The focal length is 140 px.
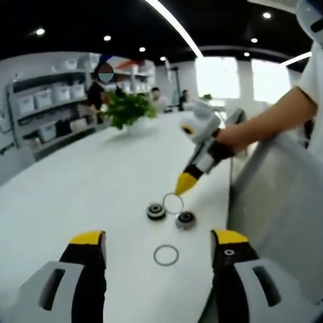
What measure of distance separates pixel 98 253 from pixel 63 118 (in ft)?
9.728

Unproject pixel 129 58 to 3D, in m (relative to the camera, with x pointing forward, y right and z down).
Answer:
(3.455, -0.927, -3.163)

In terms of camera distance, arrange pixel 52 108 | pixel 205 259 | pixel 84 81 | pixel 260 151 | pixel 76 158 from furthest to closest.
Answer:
pixel 84 81 → pixel 52 108 → pixel 76 158 → pixel 260 151 → pixel 205 259

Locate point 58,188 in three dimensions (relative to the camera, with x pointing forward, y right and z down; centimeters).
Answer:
(44.4, -40.0, 10.1)

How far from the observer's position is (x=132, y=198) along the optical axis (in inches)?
14.79

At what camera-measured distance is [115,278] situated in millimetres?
172

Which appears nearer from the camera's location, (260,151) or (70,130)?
(260,151)

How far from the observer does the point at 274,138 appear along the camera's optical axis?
0.259m

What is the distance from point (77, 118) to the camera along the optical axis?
250.2cm

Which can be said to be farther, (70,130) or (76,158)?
(70,130)

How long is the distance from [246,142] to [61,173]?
72.9cm

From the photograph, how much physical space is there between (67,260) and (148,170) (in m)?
0.460

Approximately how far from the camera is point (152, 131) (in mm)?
1046

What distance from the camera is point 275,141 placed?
0.830 feet

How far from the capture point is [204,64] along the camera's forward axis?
4162 mm

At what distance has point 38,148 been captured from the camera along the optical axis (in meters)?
1.493

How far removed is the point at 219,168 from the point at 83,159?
0.651m
